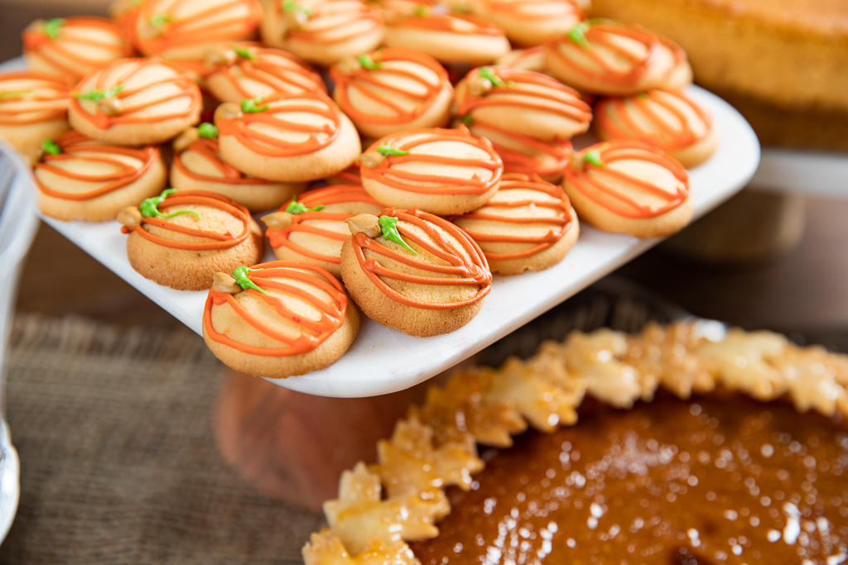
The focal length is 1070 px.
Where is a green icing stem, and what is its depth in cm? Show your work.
Pixel: (155, 203)
Endpoints: (138, 205), (199, 214)
Size in the image = sqrt((199 - 138)^2 + (214 - 205)^2) = 62 px
Actual size: about 2.1 cm
Distance = focal length * actual size / size in the image = 1070 * 2.1 / 62 = 36.2 cm
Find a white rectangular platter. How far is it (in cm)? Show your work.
Pixel: (502, 306)
Endpoints: (197, 331), (751, 174)
Size in the image = sqrt((751 - 197)^2 + (331 - 174)^2) = 576 px
Actual size: about 19.0 cm
Distance = focal length * actual size / size in the image = 1070 * 19.0 / 576 = 35.3 cm
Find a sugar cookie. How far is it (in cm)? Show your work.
Pixel: (279, 318)
Endpoints: (204, 318), (358, 320)
Size in the image = sqrt((358 - 204)^2 + (320 - 318)^2) = 154 px
Actual size: about 4.7 cm
Distance = focal length * actual size / size in the image = 1070 * 4.7 / 154 = 32.7 cm
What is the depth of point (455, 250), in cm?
34.1
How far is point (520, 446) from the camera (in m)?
0.391
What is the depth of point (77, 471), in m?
0.428
